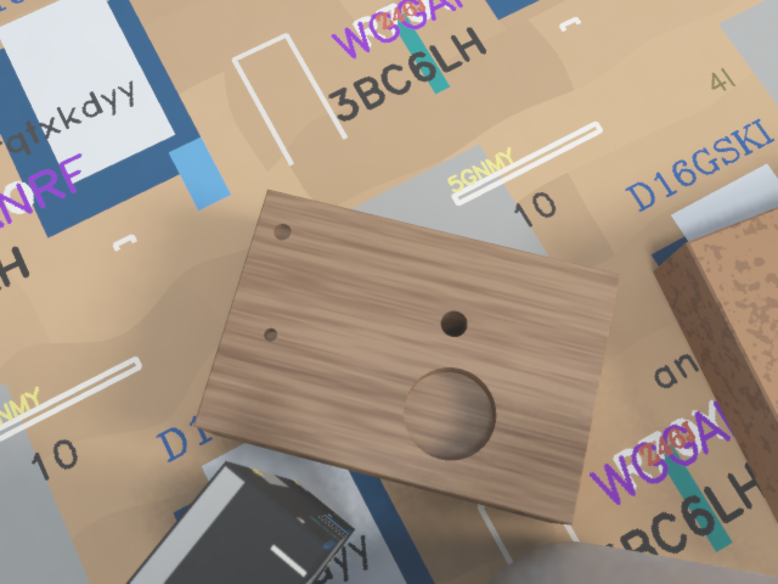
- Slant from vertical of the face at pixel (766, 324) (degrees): 90
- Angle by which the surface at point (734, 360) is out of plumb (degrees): 0
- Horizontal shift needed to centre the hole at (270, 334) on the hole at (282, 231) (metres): 0.035
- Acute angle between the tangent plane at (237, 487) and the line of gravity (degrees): 89
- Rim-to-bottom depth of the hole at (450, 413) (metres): 0.009
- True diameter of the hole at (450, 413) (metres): 0.029
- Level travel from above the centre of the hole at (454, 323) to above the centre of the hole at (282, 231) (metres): 0.064
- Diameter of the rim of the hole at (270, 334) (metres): 0.004
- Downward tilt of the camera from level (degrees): 75
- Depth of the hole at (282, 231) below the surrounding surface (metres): 0.004
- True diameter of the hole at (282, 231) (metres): 0.006
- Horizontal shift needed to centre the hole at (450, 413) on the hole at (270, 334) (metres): 0.062
